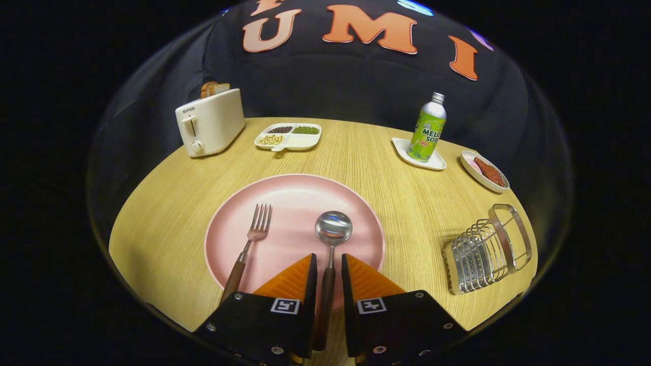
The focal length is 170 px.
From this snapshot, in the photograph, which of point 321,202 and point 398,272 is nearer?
point 398,272

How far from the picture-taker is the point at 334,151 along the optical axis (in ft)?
1.177

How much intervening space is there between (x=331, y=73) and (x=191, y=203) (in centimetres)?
62.8

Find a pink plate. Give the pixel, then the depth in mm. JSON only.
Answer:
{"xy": [297, 195], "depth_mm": 232}

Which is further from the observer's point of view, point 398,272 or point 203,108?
point 203,108

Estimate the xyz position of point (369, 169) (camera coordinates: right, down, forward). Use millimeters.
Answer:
(77, -46, 314)

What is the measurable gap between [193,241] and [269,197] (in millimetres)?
138

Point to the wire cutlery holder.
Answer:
(486, 249)

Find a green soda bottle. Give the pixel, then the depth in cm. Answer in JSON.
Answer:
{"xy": [428, 129], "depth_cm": 28.3}

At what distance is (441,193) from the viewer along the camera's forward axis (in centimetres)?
27.2

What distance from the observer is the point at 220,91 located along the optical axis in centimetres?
27.5

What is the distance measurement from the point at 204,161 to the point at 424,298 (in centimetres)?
44.3

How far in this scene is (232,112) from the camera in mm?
335

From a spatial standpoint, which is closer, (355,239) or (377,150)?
(355,239)

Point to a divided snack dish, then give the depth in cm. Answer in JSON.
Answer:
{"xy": [288, 136], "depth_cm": 36.9}

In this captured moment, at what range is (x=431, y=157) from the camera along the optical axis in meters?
0.369

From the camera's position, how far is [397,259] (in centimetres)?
17.1

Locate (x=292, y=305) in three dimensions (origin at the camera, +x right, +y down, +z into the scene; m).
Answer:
(-0.018, 0.066, 0.062)

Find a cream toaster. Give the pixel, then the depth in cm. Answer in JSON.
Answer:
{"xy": [210, 122], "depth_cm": 26.2}

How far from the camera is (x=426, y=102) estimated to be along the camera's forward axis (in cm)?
48.0

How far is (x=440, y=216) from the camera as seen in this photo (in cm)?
22.7

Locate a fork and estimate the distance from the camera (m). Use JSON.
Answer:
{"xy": [255, 235], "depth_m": 0.175}

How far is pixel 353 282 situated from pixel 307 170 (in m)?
0.239
